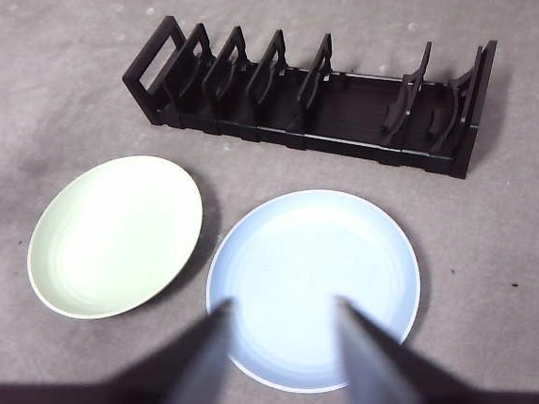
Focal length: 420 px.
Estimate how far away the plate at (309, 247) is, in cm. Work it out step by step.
Actual size ≈ 19.6 cm
Edge pixels: (234, 346), (396, 223)
Size in the image = √((396 − 234)² + (346 − 223)²) = 203 px
Depth = focal length × actual size ÷ size in the image = 420 × 19.6 ÷ 203 = 40.6 cm
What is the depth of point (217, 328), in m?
0.104
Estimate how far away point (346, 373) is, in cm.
11.6
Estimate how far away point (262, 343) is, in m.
0.399
